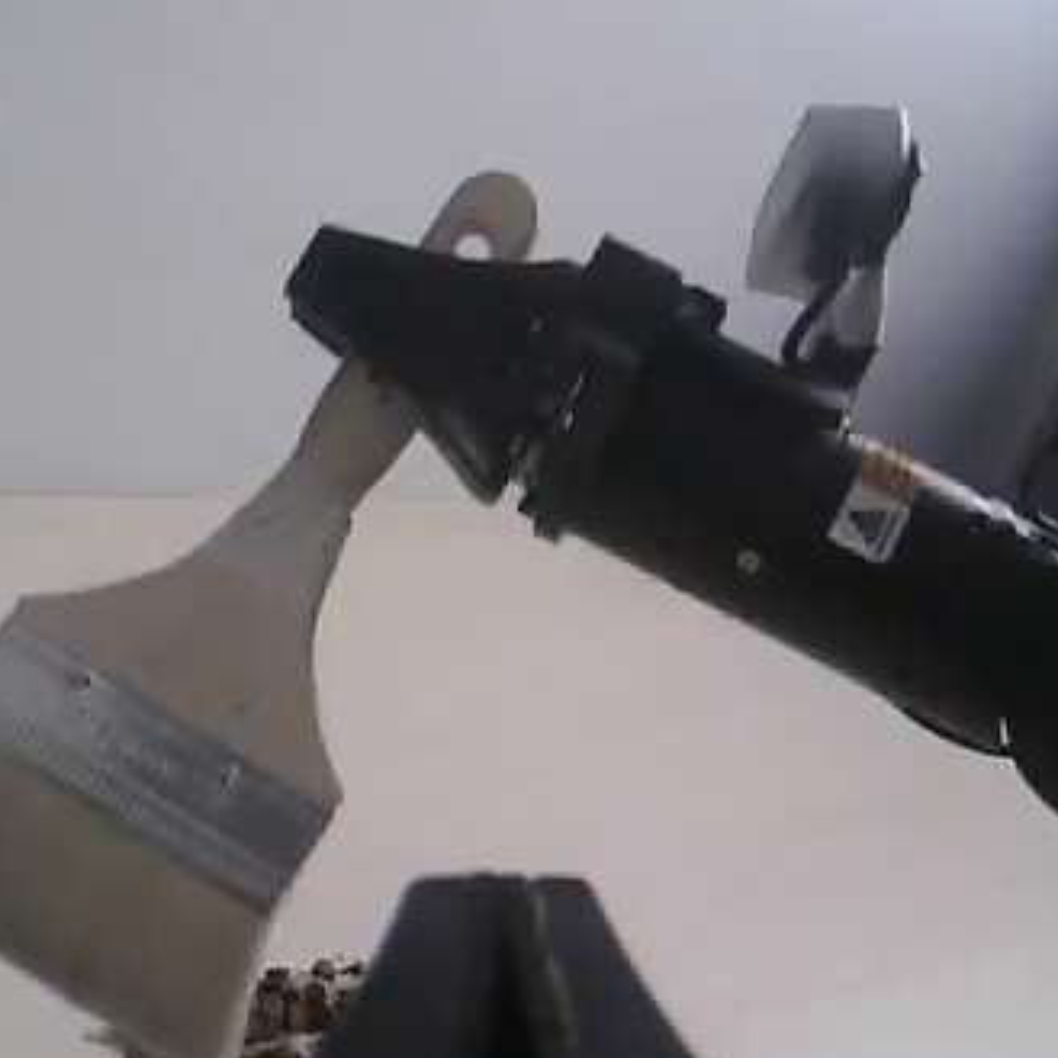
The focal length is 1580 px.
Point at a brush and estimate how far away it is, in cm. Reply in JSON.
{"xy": [120, 792], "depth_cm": 28.7}
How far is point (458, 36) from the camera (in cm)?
80.7
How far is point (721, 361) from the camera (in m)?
0.346
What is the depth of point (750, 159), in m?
1.008
